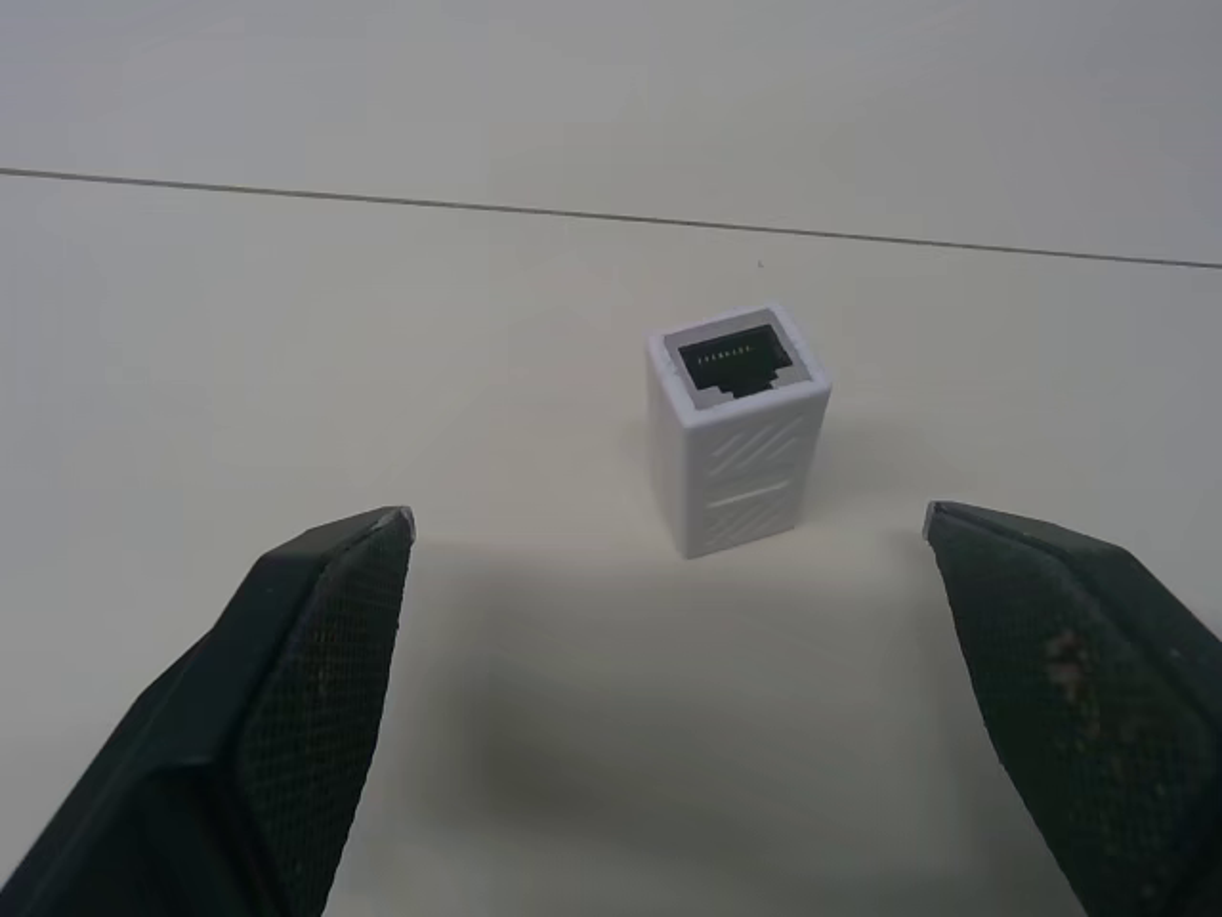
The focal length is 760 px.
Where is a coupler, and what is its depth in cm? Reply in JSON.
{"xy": [743, 436], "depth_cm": 9.2}
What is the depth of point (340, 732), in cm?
7.4
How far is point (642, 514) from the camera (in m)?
0.115
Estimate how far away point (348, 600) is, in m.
0.076
